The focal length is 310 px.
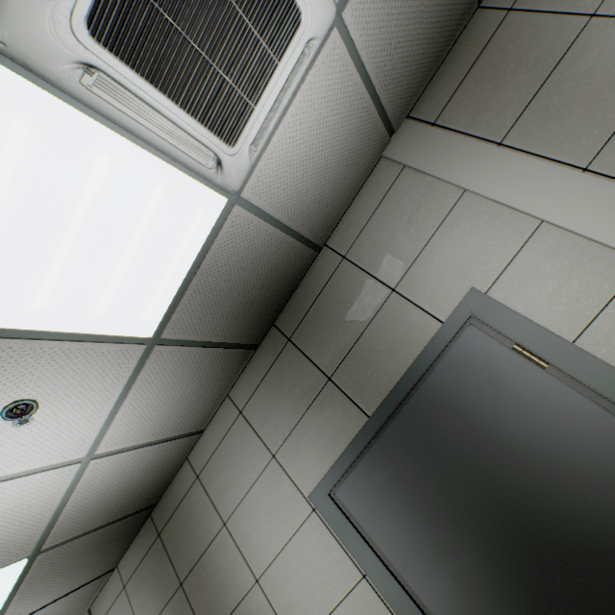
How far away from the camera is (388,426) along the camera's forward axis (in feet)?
6.72

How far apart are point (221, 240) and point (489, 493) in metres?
2.09

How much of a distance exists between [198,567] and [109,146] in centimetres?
333

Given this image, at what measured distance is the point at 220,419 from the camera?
2.86 m

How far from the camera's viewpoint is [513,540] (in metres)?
1.63

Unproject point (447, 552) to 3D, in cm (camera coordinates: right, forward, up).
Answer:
(81, 177, -141)

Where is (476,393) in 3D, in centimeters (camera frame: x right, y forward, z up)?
(99, 181, -51)

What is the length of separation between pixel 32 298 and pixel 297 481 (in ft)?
6.71

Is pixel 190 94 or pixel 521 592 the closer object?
pixel 190 94

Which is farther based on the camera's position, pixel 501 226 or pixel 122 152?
pixel 501 226

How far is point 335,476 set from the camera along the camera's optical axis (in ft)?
7.14

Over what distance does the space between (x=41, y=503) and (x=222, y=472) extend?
1244 millimetres

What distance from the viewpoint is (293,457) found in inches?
94.6

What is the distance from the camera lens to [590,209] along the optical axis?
64.8 inches

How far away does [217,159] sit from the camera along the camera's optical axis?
1454 mm

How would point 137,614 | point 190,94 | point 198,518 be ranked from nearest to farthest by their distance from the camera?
point 190,94, point 198,518, point 137,614

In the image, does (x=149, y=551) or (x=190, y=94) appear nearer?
(x=190, y=94)

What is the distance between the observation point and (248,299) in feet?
7.43

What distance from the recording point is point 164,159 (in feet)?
4.49

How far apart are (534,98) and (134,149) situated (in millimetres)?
2288

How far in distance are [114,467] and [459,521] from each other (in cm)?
241

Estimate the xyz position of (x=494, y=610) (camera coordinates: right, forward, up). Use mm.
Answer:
(989, 1628, -1605)

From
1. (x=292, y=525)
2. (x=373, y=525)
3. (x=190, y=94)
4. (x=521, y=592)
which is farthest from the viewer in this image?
(x=292, y=525)
